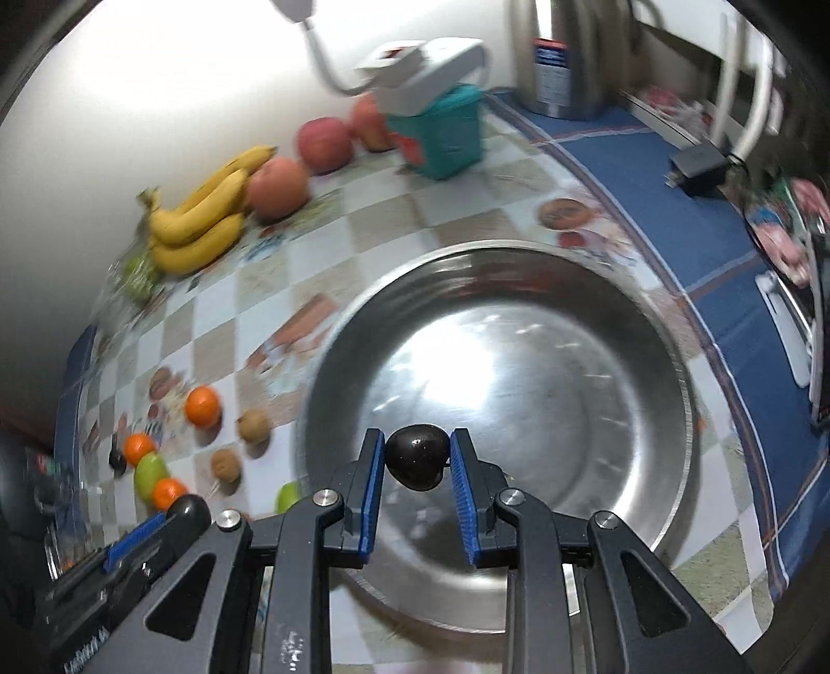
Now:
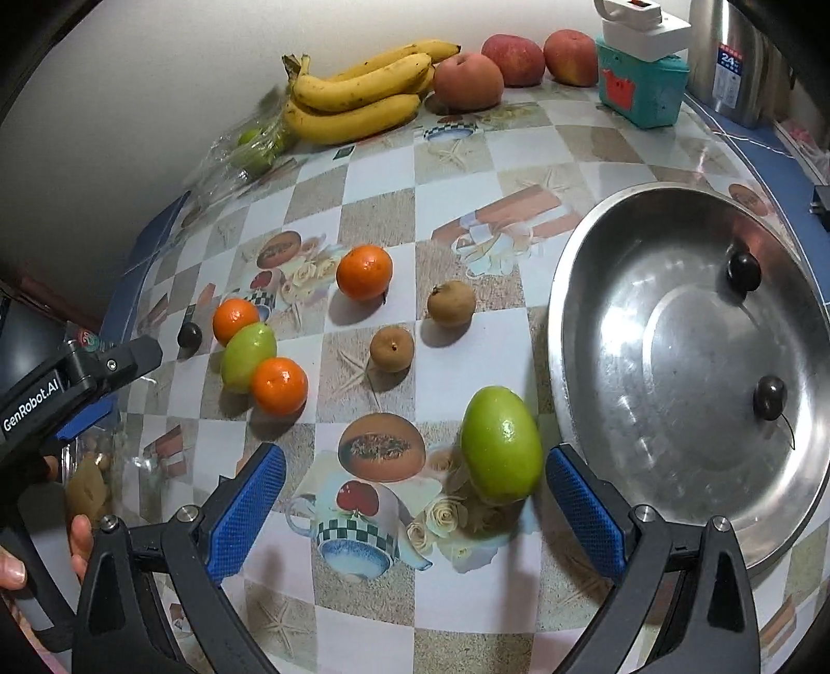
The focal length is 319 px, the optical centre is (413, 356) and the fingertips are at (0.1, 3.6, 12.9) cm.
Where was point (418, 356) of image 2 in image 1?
[245, 467]
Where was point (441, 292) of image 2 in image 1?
[243, 420]
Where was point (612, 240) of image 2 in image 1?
[362, 342]
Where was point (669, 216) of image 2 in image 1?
[429, 290]
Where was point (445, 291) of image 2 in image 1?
[244, 420]
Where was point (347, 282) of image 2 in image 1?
[192, 418]
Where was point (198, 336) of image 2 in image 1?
[123, 460]
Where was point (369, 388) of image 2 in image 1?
[223, 493]
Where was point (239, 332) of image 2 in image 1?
[141, 461]
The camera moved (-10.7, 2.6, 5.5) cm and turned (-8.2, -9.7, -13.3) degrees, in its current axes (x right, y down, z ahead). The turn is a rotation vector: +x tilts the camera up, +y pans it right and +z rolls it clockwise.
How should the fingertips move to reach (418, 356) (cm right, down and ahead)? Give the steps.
Match in image 1: (245, 467)
Lens distortion: too large to triangulate
Depth ≈ 18.5 cm
Right of the camera = (x - centre x) × depth / focal length = (418 - 413) × 18.5 / 319 = 0.3 cm
Down from the camera = (y - centre y) × depth / focal length = (356 - 356) × 18.5 / 319 = 0.0 cm
Offset = (right, down, depth) - fingertips = (0.3, 0.0, 18.5) - (0.1, 3.6, 12.9) = (0.2, -3.6, 5.6) cm
Between the fingers? no
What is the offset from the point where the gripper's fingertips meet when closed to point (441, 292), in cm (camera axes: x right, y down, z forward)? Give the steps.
Match in image 1: (243, 420)
Lens distortion: too large to triangulate
Depth ≈ 16.9 cm
Right of the camera = (x - centre x) × depth / focal length = (441 - 413) × 16.9 / 319 = 1.5 cm
Down from the camera = (y - centre y) × depth / focal length = (292 - 356) × 16.9 / 319 = -3.4 cm
Offset = (right, down, depth) - fingertips = (1.5, -3.4, 16.9) - (0.1, 3.6, 12.9) = (1.4, -7.0, 4.0) cm
Between the fingers? no
